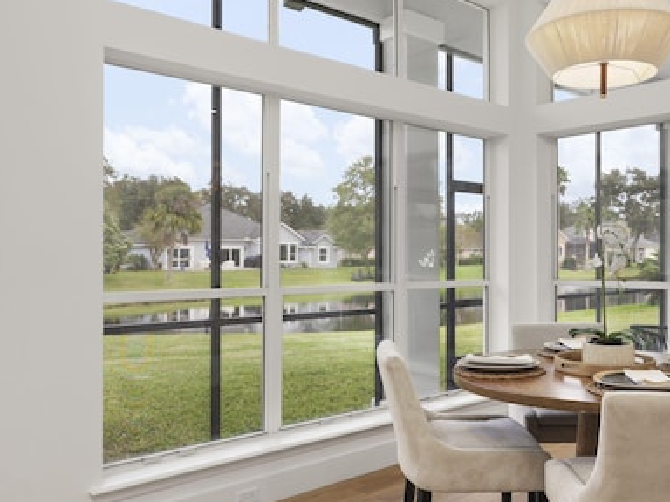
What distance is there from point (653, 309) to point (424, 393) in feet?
5.25

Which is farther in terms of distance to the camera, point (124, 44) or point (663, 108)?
point (663, 108)

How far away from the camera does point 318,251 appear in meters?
3.71

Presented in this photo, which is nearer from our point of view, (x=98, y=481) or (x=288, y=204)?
(x=98, y=481)

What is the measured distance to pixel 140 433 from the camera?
10.2 ft

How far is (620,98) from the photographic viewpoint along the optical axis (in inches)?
159

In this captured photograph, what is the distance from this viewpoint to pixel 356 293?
388 cm

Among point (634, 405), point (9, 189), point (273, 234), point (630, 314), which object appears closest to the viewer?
point (634, 405)

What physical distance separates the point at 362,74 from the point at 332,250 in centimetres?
103

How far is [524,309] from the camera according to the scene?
4.58 metres

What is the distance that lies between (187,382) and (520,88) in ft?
10.1

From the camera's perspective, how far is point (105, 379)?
118 inches

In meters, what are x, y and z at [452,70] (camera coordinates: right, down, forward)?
(0.82, -1.25, 4.44)

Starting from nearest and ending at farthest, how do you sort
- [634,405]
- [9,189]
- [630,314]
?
1. [634,405]
2. [9,189]
3. [630,314]

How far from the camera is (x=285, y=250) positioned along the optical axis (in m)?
3.56

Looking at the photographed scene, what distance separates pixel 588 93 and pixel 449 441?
2.86 m

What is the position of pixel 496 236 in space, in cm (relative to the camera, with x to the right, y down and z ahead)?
(119, -11, 464)

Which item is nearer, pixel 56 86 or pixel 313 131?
pixel 56 86

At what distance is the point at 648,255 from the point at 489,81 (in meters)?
1.70

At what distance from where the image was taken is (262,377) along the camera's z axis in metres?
3.48

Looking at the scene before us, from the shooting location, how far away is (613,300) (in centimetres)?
422

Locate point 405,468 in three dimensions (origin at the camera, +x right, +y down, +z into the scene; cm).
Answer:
(27, 82, 242)

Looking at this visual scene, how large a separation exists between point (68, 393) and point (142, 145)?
1.14 meters
